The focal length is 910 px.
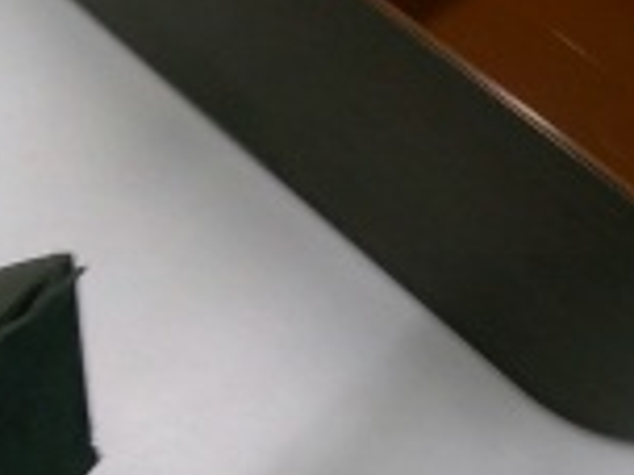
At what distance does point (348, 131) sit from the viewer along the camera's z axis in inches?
6.06

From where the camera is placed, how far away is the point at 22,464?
0.078 m

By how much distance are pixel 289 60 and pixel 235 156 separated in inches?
1.65

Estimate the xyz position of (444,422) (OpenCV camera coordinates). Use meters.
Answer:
(0.024, 0.034, 0.163)

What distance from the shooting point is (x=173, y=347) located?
0.168 metres

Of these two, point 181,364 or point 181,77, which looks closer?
point 181,364

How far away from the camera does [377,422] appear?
0.163m

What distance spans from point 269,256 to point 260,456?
0.041 meters

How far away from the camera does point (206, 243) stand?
0.180 metres

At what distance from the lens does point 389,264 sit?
0.175 meters

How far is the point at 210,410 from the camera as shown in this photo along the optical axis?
0.533 feet

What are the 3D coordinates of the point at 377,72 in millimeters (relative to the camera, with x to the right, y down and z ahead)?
(9, -25, 136)

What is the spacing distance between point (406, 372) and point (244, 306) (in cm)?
3.3

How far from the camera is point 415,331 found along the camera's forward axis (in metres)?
0.172

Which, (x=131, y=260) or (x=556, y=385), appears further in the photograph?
(x=131, y=260)

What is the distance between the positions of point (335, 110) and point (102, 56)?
7.5 cm

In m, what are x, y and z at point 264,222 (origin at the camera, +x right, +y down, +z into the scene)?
(-0.010, -0.003, 0.183)

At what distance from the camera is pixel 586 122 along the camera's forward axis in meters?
0.200

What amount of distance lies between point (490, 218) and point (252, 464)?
6.0cm

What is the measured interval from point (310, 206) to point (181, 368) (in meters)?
0.042
